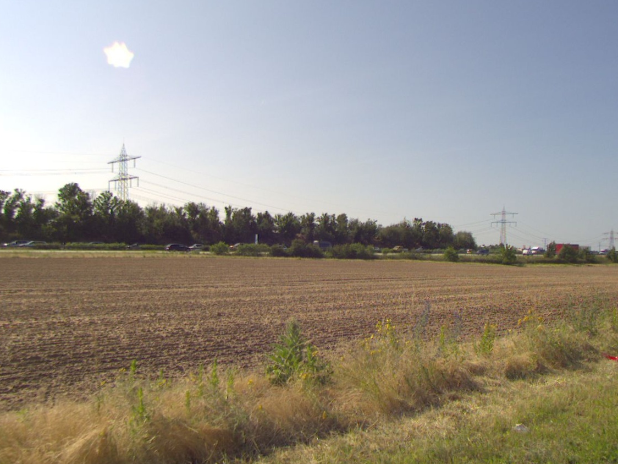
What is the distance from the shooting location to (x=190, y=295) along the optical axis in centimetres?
2068

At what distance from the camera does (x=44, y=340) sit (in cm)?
992

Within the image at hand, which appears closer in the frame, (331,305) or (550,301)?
(331,305)

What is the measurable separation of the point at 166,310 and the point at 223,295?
227 inches

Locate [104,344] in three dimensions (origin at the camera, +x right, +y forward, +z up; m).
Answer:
(-3.78, 9.87, -1.99)

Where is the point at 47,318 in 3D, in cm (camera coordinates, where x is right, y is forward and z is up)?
(-640, 1307, -203)

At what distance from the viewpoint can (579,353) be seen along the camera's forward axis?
8637 millimetres

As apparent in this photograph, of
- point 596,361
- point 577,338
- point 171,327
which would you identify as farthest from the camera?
point 171,327

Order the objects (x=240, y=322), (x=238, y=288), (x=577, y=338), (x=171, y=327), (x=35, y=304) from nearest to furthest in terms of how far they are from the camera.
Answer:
(x=577, y=338) < (x=171, y=327) < (x=240, y=322) < (x=35, y=304) < (x=238, y=288)

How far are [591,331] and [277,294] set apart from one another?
1332 centimetres

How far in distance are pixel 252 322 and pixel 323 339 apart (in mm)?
2650

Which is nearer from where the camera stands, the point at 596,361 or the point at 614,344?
the point at 596,361

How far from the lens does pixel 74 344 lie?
32.0 feet

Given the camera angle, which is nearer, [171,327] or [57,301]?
[171,327]

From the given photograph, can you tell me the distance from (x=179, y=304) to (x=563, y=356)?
12051 mm

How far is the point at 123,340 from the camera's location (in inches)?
407

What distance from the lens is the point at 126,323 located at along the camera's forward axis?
12622 mm

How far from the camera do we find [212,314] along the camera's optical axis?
1466 centimetres

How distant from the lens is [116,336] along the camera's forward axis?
10791mm

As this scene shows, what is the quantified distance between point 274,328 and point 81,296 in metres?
10.0

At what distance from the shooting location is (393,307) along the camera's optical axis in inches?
693

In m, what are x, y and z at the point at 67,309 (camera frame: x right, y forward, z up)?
(-6.80, 15.10, -2.11)

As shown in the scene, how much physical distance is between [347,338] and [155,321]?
4.89m
